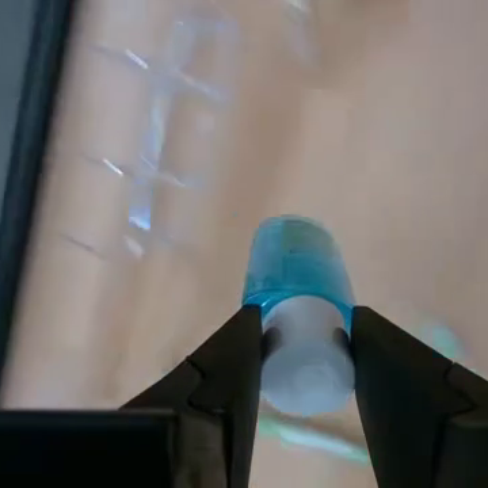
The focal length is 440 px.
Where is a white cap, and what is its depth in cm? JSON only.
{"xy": [308, 372], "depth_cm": 9.9}
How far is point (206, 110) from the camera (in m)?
0.340
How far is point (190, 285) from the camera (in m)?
0.351
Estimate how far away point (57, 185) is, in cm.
41.4
